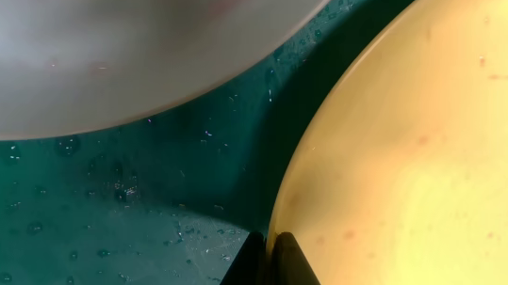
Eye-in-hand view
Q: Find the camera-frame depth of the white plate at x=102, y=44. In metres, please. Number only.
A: 0.079
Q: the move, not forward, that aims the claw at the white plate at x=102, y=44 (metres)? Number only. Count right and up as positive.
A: -0.043, 0.060
